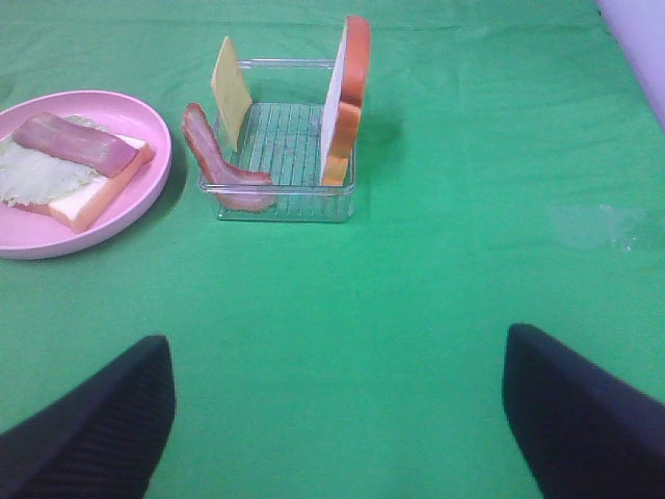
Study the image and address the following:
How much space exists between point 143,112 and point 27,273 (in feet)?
0.624

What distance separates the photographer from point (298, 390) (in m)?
0.364

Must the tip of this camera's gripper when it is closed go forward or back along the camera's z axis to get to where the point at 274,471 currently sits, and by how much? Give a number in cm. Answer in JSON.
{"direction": "forward", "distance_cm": 21.0}

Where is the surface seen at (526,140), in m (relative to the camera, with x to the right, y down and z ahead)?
(0.196, -0.091, 0.529)

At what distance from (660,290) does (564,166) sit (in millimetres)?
146

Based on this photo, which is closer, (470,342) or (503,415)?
(503,415)

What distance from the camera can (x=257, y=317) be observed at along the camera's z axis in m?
0.401

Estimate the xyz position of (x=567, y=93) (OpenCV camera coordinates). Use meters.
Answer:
(0.260, -0.152, 0.579)

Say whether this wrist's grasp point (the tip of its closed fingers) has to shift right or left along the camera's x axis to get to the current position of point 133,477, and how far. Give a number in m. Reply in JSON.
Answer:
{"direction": "left", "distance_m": 0.037}

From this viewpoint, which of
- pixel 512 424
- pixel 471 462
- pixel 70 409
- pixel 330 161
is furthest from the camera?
pixel 330 161

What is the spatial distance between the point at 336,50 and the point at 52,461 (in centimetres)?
62.2

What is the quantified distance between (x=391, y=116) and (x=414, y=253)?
183 millimetres

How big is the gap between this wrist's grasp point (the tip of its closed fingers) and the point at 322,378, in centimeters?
25.9

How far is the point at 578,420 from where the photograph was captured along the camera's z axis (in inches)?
3.54

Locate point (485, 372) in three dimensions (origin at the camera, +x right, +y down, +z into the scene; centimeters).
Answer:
(10.9, 10.1, 37.1)

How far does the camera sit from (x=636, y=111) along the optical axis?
21.93 inches

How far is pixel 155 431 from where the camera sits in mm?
108

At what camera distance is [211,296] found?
41.4cm

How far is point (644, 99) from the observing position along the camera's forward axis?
0.571 metres

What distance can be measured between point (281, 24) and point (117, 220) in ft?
1.222

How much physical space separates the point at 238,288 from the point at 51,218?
0.184 metres

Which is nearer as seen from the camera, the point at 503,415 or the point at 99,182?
the point at 503,415

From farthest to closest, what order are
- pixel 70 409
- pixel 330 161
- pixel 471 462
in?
pixel 330 161, pixel 471 462, pixel 70 409

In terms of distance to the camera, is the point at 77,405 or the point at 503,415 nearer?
the point at 77,405

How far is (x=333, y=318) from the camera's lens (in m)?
0.400

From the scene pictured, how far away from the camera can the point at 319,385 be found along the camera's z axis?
1.202 feet

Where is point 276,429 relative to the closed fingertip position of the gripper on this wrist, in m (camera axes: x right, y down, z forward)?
(-0.037, 0.101, 0.227)
